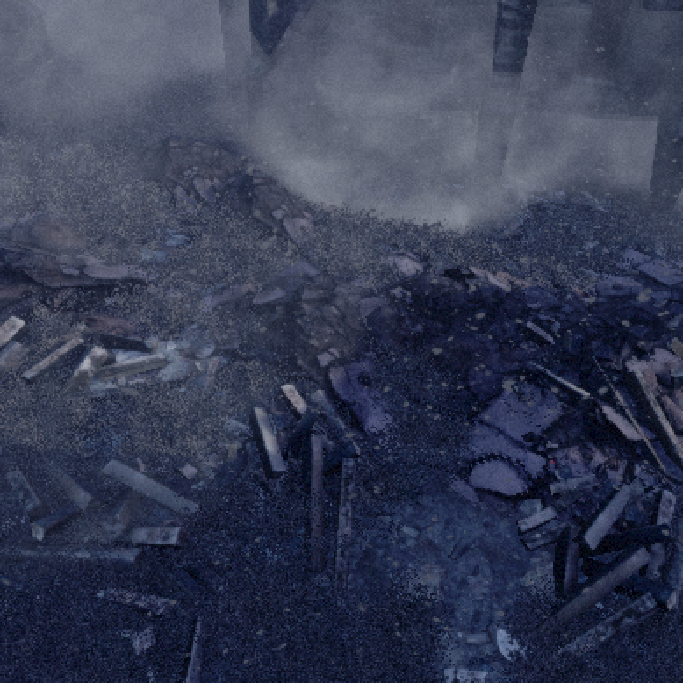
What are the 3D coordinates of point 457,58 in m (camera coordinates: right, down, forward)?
(2.69, -6.39, 12.74)

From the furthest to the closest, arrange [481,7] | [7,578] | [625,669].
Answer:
[481,7], [7,578], [625,669]

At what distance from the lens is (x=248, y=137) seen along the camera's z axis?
1447 centimetres

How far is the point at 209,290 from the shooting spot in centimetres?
1015

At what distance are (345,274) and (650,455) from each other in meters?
5.87

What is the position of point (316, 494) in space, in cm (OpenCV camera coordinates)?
(-25, 181, 667)

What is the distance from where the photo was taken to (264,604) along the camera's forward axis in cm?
583

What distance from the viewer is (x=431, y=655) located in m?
5.56

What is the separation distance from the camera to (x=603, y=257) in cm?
1105

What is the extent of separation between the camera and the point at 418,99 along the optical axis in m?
13.4

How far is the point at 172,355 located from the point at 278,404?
6.85 ft

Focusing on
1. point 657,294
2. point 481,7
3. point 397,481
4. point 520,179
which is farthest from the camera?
point 520,179

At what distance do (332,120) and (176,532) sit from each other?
35.9 feet

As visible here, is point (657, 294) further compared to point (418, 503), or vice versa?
point (657, 294)

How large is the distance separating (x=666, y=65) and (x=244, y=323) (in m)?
11.1

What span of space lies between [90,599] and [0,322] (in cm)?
492

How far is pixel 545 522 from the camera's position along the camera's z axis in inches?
262

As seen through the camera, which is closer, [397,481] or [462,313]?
[397,481]

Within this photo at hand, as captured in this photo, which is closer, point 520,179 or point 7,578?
point 7,578

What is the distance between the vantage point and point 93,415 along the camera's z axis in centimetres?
782

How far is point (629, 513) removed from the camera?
256 inches

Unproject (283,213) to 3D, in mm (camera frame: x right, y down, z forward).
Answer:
(-1055, -2501, 11409)

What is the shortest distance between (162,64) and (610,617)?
19.1m
